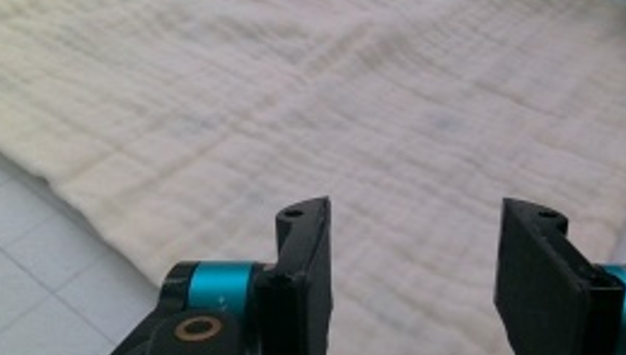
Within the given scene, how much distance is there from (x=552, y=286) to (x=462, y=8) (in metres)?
0.249

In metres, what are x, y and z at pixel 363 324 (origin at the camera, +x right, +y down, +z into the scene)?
(0.015, 0.042, 0.147)

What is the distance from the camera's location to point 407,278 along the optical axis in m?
0.159

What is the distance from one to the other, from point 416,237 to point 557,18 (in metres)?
0.198

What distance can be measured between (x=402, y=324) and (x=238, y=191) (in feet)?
0.235

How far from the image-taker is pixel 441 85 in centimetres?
23.6

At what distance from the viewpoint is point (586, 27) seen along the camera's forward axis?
0.948 ft

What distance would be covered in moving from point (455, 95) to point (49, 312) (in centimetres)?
17.5

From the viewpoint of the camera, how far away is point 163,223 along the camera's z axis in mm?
170

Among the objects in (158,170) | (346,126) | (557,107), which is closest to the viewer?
(158,170)

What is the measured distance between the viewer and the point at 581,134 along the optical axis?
0.717 ft

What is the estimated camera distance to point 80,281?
0.504ft

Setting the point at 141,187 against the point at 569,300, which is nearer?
the point at 569,300

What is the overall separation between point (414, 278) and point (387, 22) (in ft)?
0.526

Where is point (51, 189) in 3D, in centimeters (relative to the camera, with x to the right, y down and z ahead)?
(-8.4, 0.4, 17.8)

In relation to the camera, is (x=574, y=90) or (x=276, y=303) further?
(x=574, y=90)

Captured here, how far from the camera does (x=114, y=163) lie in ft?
0.618

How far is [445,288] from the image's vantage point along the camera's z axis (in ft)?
0.516

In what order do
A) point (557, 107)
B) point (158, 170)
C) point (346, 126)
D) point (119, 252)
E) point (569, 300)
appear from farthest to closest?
point (557, 107) > point (346, 126) > point (158, 170) > point (119, 252) > point (569, 300)

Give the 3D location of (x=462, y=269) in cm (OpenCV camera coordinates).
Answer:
(4.8, 2.9, 16.3)

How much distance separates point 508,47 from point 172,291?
237mm

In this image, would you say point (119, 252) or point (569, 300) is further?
point (119, 252)

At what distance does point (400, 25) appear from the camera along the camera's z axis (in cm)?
27.3
